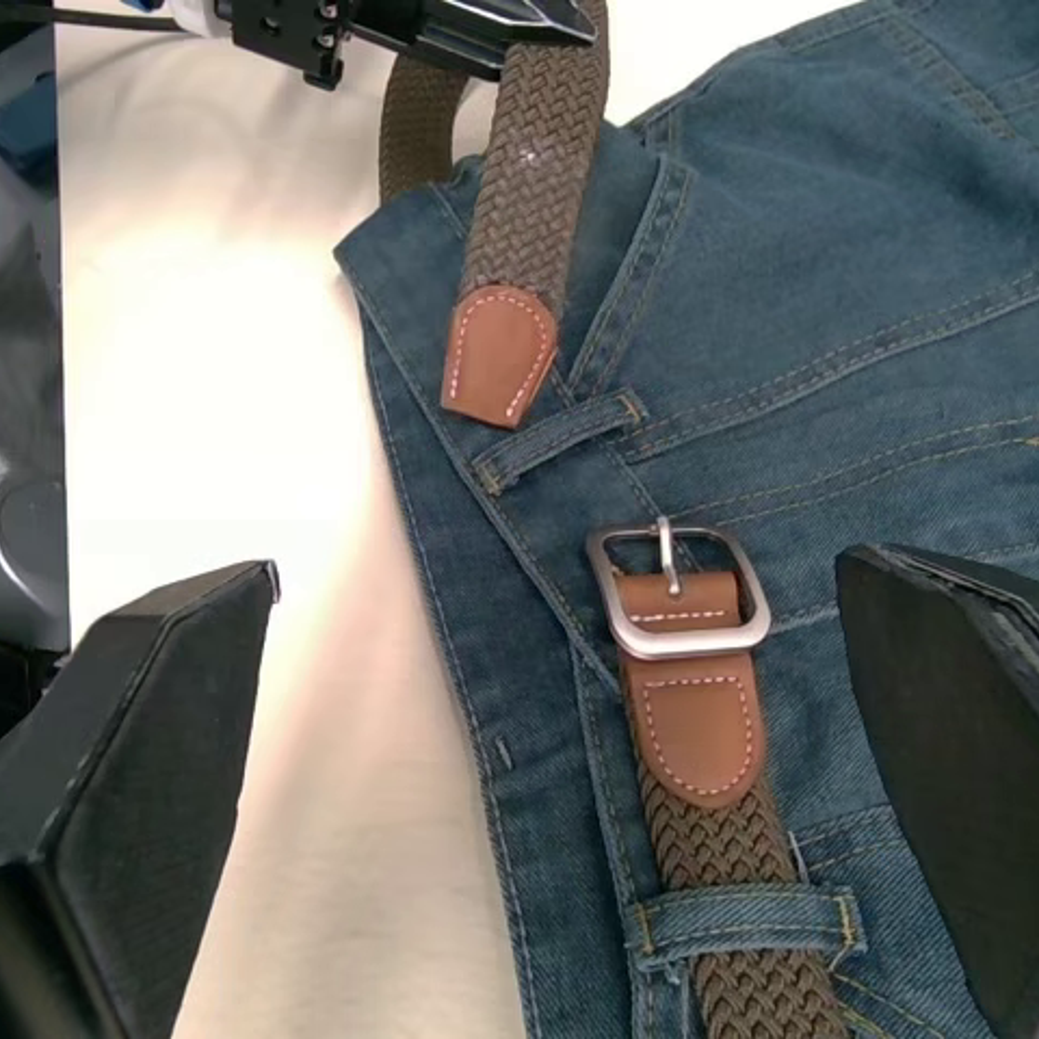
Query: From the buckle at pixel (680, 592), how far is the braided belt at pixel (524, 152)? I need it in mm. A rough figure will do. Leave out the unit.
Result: 128
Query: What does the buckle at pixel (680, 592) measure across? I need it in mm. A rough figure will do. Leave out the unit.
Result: 38
